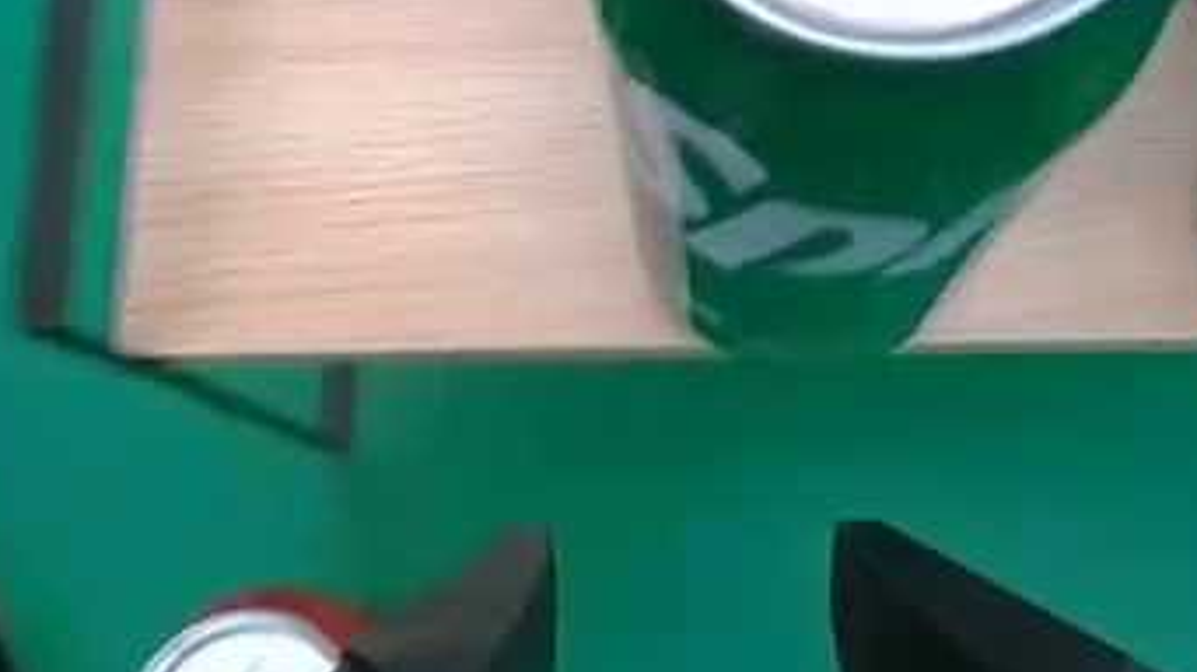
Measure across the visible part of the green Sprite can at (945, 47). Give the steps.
Real size ≈ 5.7 cm
Edge pixels: (610, 47), (1149, 47)
Size in pixels = 1149 - 610 = 539 px
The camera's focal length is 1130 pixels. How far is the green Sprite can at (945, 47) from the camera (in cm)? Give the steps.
Depth = focal length × real size / size in pixels = 1130 × 5.7 / 539 = 11.9 cm
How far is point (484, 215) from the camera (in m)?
0.242
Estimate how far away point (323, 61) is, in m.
0.252
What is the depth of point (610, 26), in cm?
12.9
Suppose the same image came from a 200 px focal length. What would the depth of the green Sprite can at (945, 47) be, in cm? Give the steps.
Depth = focal length × real size / size in pixels = 200 × 5.7 / 539 = 2.1 cm
